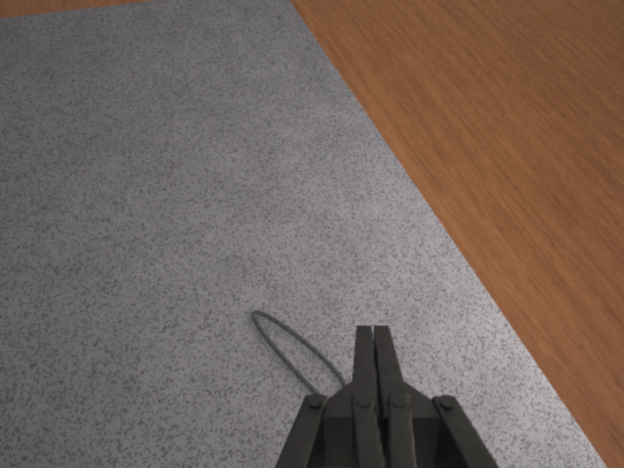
Which is closest to the camera between pixel (x=518, y=383) and pixel (x=601, y=140)? -> pixel (x=518, y=383)
how far away is pixel (x=147, y=315) from the camera in this shot -> 41.0 centimetres
Estimate depth: pixel (x=187, y=215). -> 46.4 centimetres
Give me the range from the camera to pixel (x=425, y=256). -> 45.6 centimetres
What's the depth to pixel (x=502, y=418)? -> 37.7 centimetres
